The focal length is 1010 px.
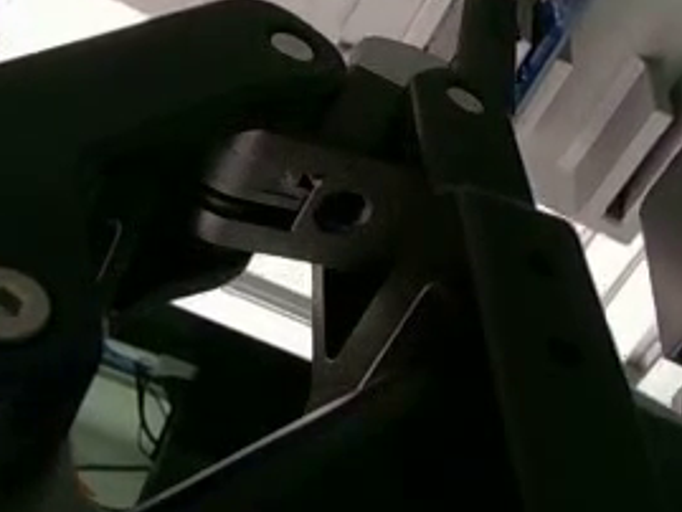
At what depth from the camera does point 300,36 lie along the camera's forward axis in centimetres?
10.9

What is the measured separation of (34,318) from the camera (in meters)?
0.071

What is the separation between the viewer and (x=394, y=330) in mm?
98

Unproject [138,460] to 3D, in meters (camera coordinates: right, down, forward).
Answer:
(-0.250, 0.256, 1.363)

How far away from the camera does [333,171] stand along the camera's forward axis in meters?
0.103

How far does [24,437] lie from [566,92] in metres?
0.189

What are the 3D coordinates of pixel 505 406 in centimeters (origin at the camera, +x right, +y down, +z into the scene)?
(1.2, 1.1, 7.4)

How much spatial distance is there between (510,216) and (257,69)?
0.030 metres

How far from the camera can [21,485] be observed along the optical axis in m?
0.073

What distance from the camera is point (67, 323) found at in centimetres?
7.2

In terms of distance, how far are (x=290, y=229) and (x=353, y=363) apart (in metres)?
0.015

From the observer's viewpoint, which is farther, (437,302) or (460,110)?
(460,110)

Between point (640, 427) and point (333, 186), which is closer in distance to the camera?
point (640, 427)

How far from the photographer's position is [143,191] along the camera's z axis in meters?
0.094

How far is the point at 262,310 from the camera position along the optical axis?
304 millimetres

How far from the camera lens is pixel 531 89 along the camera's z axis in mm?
212

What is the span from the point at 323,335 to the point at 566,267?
0.031 meters

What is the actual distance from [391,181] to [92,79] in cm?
3.1

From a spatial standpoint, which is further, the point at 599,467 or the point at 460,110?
the point at 460,110

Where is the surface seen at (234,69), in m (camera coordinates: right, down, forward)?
(-0.010, -0.018, 0.100)

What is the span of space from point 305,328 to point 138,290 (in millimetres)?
207
